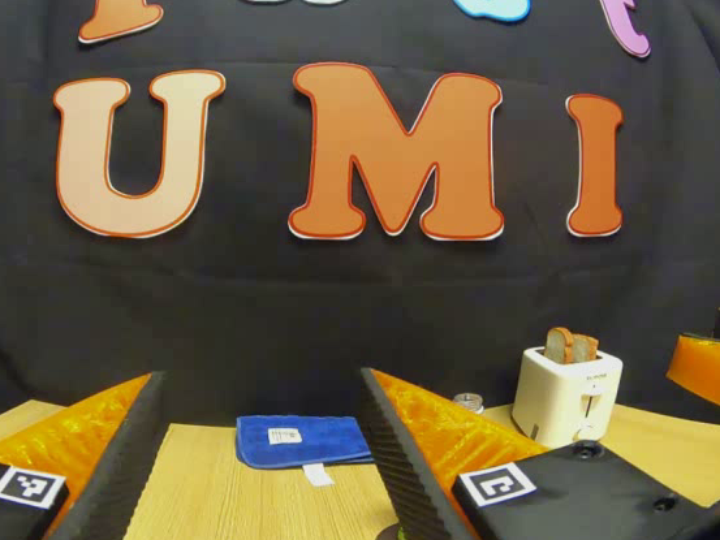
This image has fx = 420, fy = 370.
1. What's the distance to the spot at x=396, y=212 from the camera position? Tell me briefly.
25.3 inches from the camera.
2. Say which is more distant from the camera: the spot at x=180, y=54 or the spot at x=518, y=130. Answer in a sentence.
I'd go with the spot at x=518, y=130.
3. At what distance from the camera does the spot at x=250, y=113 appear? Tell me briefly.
23.5 inches.
